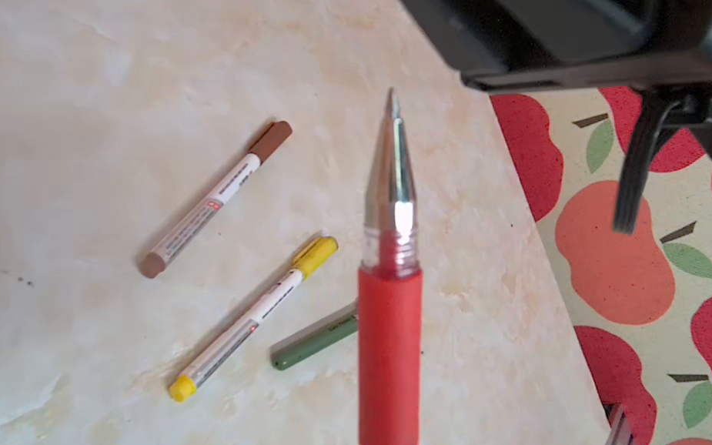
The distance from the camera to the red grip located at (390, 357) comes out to 81 millimetres.
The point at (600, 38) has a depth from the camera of 102 millimetres.
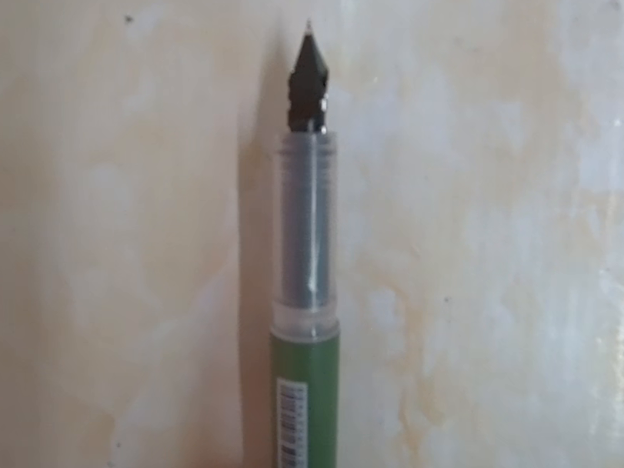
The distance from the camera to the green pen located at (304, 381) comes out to 85 millimetres.
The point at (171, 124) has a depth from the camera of 91 millimetres.
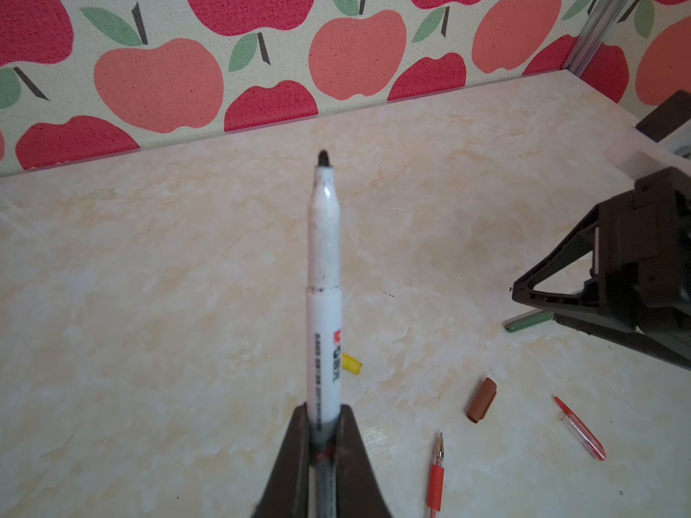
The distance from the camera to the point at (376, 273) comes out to 372 millimetres.
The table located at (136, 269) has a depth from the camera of 348 millimetres.
